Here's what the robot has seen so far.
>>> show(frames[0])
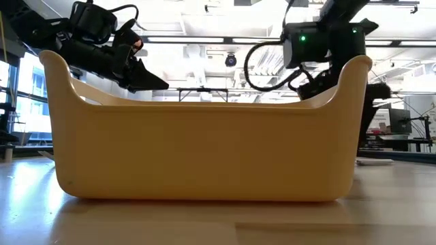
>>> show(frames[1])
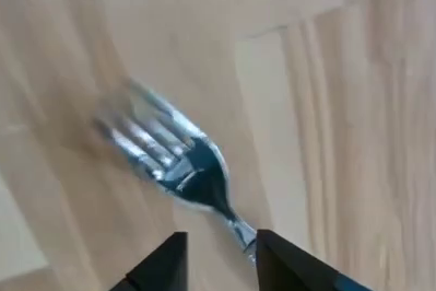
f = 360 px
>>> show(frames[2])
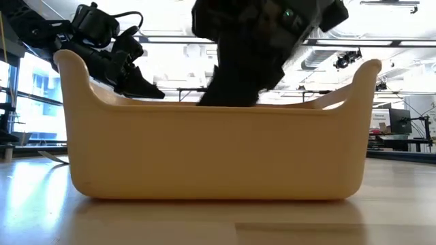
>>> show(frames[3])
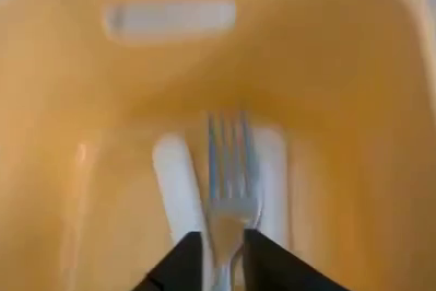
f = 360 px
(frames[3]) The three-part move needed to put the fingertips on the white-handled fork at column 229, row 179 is 0.01m right, 0.01m up and 0.04m forward.
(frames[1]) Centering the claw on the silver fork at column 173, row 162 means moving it 0.02m left and 0.02m up.
